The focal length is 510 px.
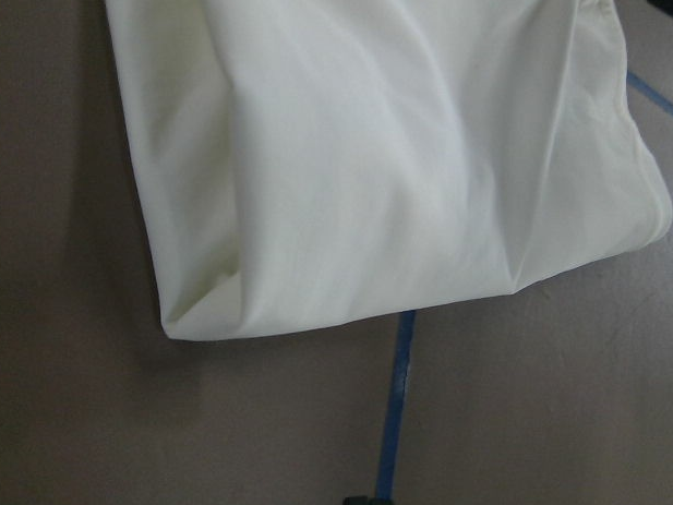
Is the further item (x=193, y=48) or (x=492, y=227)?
(x=492, y=227)

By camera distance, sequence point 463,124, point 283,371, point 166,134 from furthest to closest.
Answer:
point 463,124
point 283,371
point 166,134

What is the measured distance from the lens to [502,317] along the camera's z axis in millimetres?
299

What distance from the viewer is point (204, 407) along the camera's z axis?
20.2cm

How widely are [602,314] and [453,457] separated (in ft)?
0.536

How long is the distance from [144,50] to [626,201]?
1.029ft

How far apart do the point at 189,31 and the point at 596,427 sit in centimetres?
34.7

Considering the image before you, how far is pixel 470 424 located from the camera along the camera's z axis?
0.925ft

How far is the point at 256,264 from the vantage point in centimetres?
17.0

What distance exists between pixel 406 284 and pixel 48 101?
0.521 feet

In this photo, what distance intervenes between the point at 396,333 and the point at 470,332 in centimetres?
5.3

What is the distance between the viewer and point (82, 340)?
0.180 meters

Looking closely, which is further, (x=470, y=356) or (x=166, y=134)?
(x=470, y=356)

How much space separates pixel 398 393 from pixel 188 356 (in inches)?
4.32

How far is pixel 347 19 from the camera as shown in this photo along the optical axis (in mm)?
227

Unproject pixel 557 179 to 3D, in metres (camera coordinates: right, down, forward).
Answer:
(0.140, -0.046, 0.321)

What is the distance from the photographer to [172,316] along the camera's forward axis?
0.633 feet

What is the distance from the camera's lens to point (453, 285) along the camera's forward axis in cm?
25.9

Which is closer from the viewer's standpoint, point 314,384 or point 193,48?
point 193,48

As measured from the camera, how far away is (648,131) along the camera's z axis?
40.6 centimetres

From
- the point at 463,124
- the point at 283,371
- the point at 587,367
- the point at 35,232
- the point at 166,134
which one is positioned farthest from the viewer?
the point at 587,367

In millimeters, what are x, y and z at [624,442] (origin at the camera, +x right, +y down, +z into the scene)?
(208, 137, 365)

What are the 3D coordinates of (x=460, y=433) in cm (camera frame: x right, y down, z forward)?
(6.8, 9.9, 27.7)
